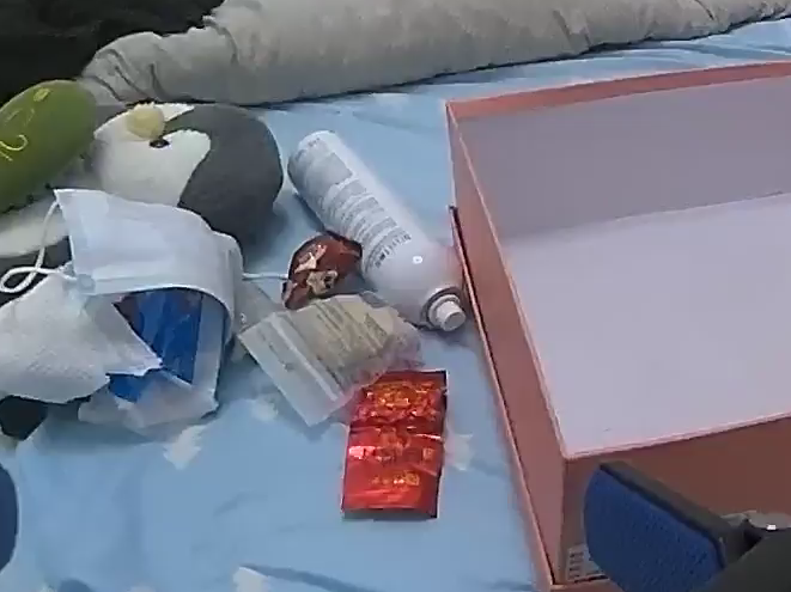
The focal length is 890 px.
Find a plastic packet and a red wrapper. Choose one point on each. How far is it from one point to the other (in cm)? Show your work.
Plastic packet: at (323, 352), depth ≈ 54.9 cm
Red wrapper: at (396, 438), depth ≈ 50.6 cm
Offset across the image ≈ 6.2 cm
Depth offset = 54.9 − 50.6 = 4.3 cm
Straight-line distance = √(offset across the image² + depth offset²) = √(6.2² + 4.3²) = 7.5 cm
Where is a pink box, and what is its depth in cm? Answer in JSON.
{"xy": [729, 281], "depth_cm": 57.5}
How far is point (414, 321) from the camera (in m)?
0.59
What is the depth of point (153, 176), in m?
0.64
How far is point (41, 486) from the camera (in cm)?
51.9
